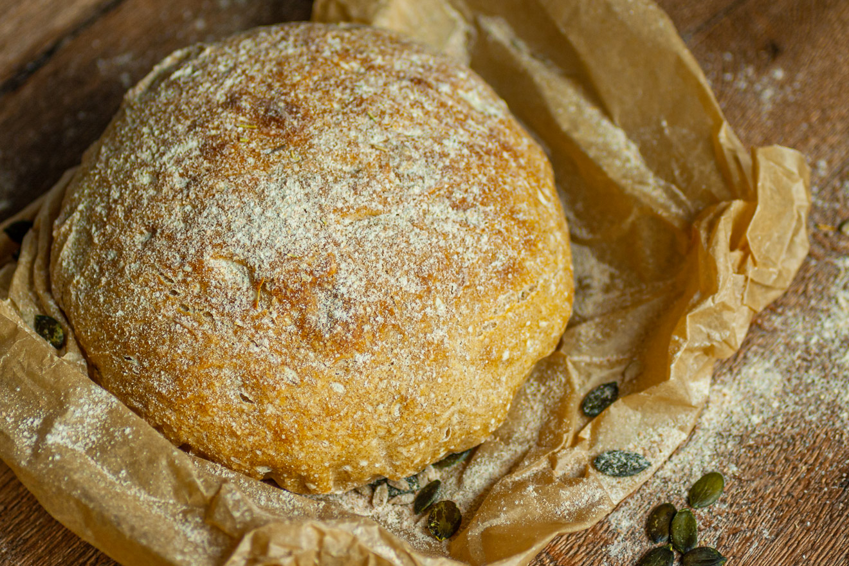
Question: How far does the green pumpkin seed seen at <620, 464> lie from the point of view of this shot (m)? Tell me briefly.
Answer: 0.242 m.

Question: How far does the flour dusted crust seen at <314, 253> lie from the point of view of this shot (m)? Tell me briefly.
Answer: 0.222 m.

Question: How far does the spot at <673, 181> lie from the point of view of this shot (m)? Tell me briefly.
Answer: 0.277 m.

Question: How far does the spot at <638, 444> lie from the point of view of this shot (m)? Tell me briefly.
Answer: 0.245 m.

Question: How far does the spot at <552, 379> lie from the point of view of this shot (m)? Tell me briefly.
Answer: 0.259 m.

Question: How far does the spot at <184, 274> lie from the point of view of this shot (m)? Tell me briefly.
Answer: 0.222 m.

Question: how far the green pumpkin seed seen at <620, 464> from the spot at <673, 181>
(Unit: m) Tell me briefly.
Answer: Estimated: 0.084 m.

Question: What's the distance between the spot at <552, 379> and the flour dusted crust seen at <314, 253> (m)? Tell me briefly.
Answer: Somewhere around 0.076 m.

